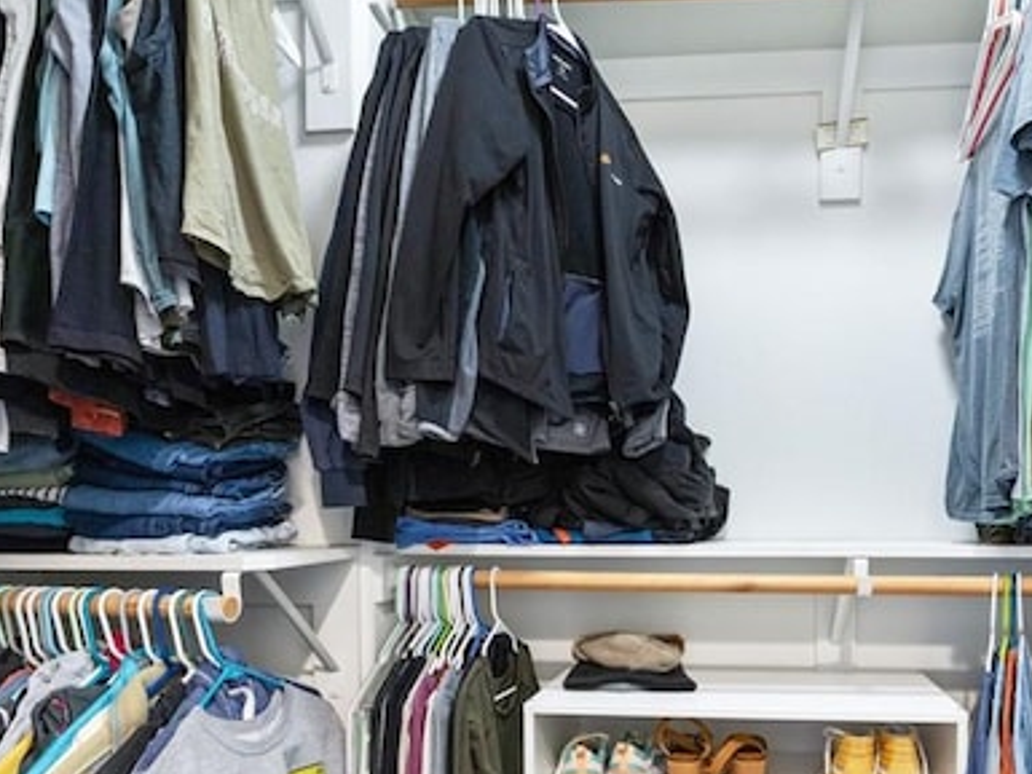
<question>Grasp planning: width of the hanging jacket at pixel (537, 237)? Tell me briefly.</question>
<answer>Maybe 0.45 metres.</answer>
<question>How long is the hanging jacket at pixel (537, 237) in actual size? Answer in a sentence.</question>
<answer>My estimate is 0.74 metres.</answer>
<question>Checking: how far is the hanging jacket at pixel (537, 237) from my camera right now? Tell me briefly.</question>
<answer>1.44 metres.</answer>
